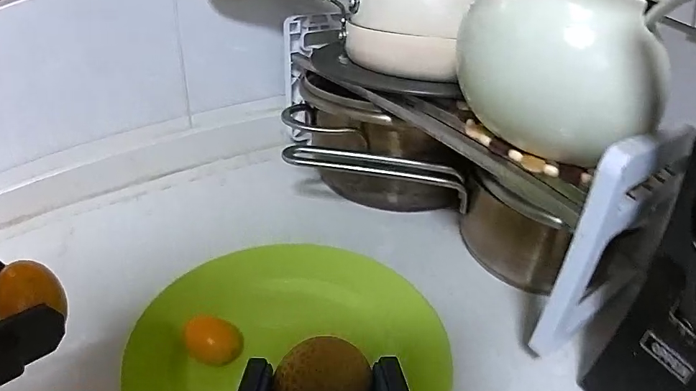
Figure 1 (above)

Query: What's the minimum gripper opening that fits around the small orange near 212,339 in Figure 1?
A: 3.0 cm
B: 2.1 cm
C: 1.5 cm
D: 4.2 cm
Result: D
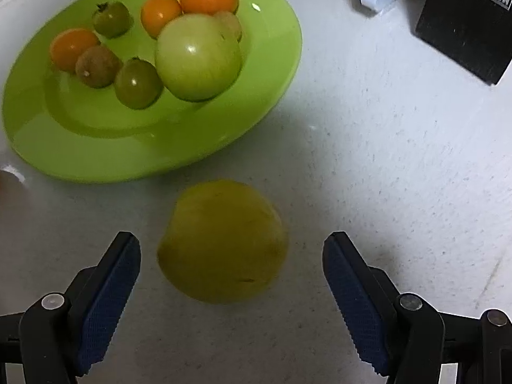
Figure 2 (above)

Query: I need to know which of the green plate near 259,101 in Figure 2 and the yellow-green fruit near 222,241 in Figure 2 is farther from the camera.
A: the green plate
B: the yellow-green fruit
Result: A
